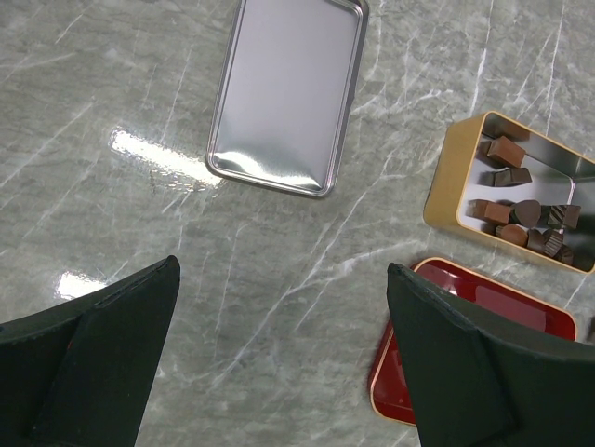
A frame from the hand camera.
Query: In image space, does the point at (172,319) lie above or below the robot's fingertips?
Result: Below
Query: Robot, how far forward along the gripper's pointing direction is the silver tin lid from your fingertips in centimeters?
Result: 22.3 centimeters
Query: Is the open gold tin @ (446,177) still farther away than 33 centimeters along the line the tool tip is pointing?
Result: No
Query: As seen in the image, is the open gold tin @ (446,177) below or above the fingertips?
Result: Above
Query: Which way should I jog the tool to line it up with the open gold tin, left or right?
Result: Right
